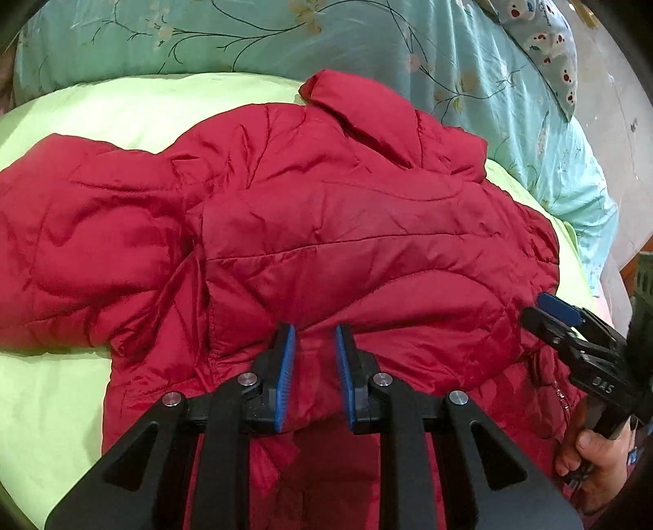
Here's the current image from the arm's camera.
Query: Please report the distance between the lens and the red puffer jacket @ 327,228. Measure in m.
Result: 0.115 m
